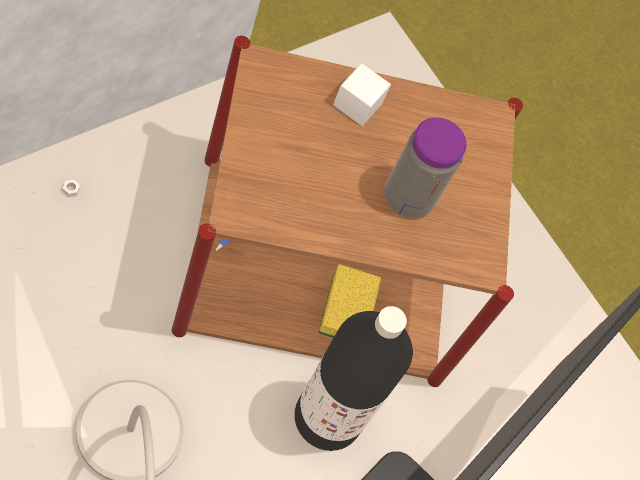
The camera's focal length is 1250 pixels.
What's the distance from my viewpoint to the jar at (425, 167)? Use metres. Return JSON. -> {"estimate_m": 1.31}
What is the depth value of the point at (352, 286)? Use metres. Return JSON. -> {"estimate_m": 1.62}
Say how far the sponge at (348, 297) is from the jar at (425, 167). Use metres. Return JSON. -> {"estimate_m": 0.34}
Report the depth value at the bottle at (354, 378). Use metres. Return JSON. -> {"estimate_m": 1.35}
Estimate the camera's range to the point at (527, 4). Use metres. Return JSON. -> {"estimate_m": 2.84}
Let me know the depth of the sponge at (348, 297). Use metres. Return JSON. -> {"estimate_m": 1.61}
